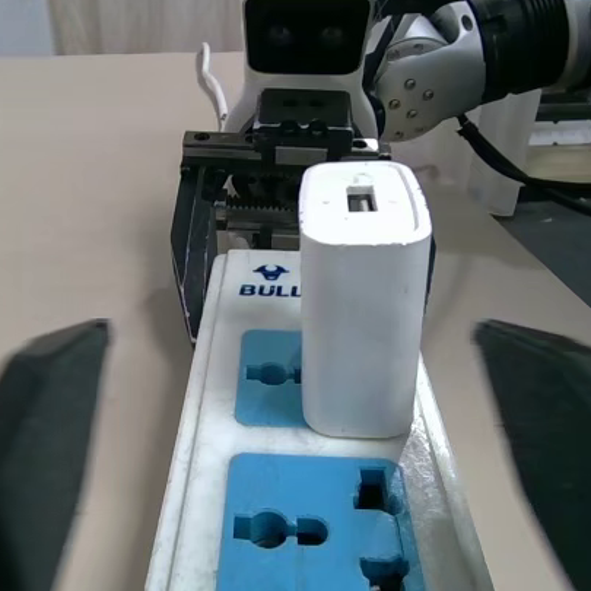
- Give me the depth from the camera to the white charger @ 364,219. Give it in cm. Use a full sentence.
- In this image, the depth of the white charger @ 364,219 is roughly 10.2 centimeters.
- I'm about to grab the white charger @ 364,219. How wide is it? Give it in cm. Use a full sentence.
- The real-world width of the white charger @ 364,219 is close to 2.1 centimeters.
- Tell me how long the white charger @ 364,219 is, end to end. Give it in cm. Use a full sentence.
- The longest side of the white charger @ 364,219 is approximately 5.6 centimeters.
